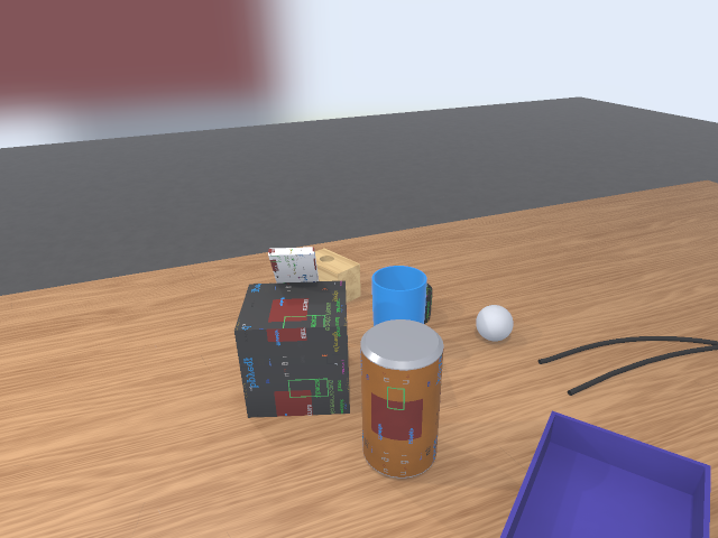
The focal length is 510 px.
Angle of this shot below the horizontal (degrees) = 27
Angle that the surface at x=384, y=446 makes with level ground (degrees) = 90
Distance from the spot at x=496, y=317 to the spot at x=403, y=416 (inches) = 9.1
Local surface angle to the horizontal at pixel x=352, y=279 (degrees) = 90
